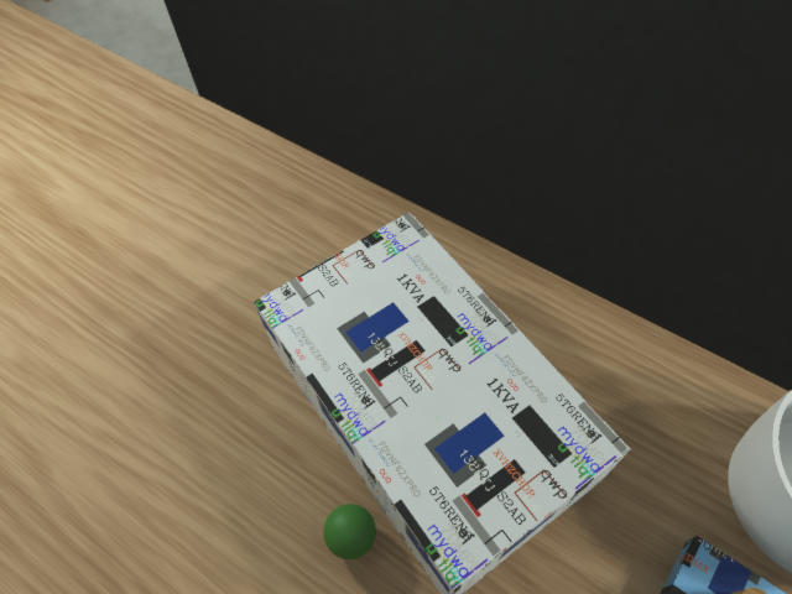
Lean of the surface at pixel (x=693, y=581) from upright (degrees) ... 90
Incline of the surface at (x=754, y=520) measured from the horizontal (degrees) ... 85
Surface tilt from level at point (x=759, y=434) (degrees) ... 88
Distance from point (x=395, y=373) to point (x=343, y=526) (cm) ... 11.6
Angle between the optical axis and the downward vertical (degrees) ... 31
